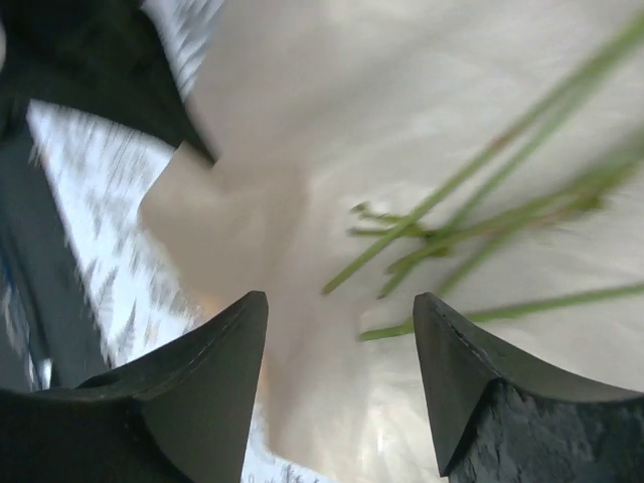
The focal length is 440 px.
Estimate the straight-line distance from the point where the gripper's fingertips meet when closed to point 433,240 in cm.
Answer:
13.3

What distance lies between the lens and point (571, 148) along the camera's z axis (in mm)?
248

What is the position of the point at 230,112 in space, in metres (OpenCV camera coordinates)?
(-0.065, -0.092, 0.315)

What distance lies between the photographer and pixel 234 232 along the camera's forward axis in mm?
292

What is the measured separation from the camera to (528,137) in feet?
0.84

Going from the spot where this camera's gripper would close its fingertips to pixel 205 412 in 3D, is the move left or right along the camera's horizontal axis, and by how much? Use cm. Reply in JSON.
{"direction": "left", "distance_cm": 2.9}

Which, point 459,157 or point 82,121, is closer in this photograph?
point 459,157

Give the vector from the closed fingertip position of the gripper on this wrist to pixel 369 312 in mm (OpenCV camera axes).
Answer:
(24, 25, 123)

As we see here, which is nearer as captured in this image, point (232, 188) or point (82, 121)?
point (232, 188)

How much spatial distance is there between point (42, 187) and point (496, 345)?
1.229ft

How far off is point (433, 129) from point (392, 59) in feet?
0.18

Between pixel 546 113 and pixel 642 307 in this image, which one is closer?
pixel 642 307

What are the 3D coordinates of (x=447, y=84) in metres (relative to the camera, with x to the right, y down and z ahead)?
(0.079, -0.100, 0.273)

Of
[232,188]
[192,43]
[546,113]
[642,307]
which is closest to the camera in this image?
[642,307]

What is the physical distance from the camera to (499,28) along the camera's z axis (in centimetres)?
26.6

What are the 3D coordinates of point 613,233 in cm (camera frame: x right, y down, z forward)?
(16.5, -0.4, 23.7)

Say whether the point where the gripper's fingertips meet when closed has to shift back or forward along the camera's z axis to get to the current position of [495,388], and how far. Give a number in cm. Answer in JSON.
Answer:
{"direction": "back", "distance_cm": 7.9}

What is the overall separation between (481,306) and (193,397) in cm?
21.1

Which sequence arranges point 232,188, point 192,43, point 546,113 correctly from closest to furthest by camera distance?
point 546,113, point 232,188, point 192,43

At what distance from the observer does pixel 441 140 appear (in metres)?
0.27

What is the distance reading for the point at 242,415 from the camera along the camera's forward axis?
11.5 cm

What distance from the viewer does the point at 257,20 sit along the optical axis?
1.039 feet

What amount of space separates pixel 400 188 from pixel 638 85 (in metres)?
0.15

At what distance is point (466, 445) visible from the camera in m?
0.09

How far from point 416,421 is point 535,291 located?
0.10 metres

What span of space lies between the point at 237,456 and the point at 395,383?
0.17m

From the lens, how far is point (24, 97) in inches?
6.04
